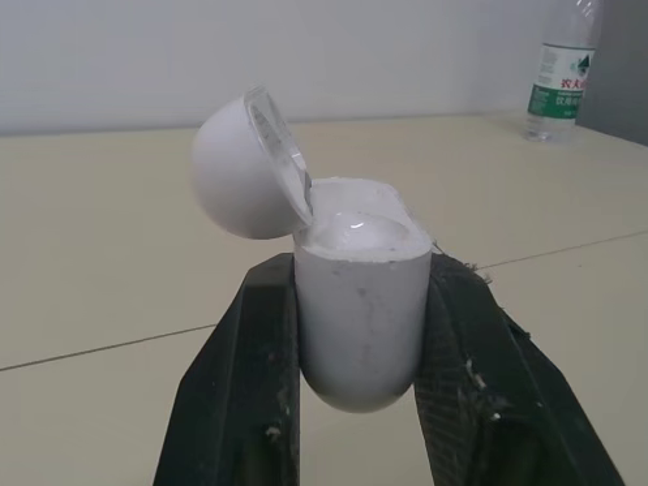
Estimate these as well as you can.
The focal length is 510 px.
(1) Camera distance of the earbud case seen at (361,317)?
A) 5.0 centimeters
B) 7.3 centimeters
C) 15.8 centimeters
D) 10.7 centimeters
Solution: B
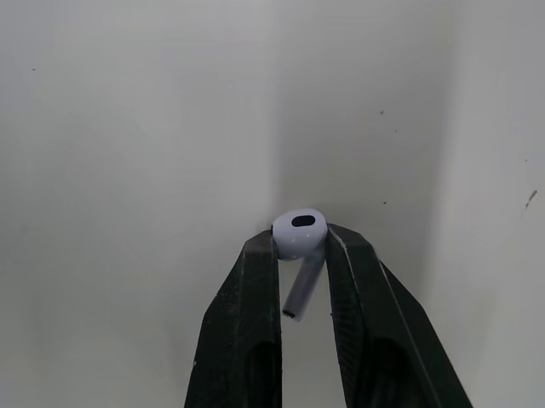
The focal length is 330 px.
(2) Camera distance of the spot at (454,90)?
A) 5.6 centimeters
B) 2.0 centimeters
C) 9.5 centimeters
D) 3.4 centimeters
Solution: C
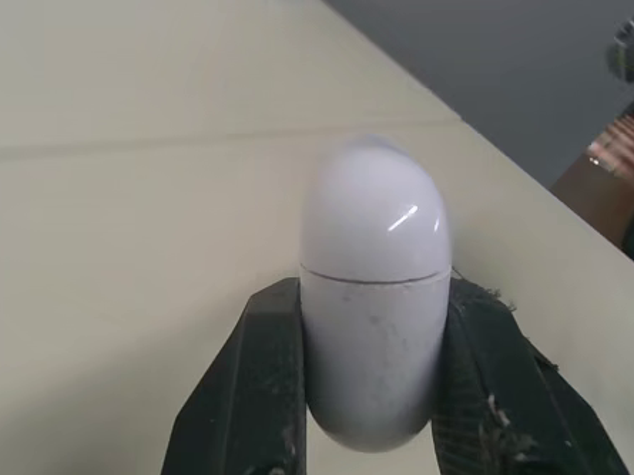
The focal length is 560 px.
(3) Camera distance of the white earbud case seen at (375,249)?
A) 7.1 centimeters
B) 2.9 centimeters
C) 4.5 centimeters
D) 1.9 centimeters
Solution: A
